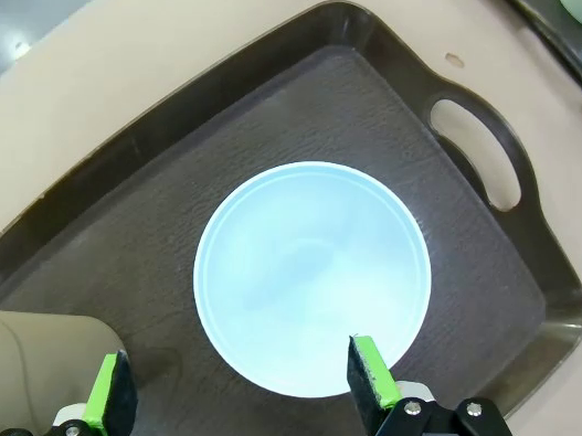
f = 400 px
1. How far back from the bowl @ (313,276) is the spot at pixel (551,155) along the optical axis, in meters? Round it.
0.06 meters
2. How far back from the tan cup @ (4,373) is the spot at pixel (204,223) along the optical axis, in meters? Round it.
0.14 meters
3. How far back from the spot at pixel (341,226) is the spot at pixel (194,140) along the optical axis, in meters? Round it.
0.06 meters
4. How far back from the spot at pixel (434,339) is the spot at pixel (569,67) along the optical axis, in meters? Round it.
0.04 meters
5. Camera distance of the spot at pixel (201,161), in meters? Round it.
0.26 meters
6. Please give distance of the bowl @ (313,276) from the tan cup @ (4,373). (Unit: meters) Round it.
0.15 meters
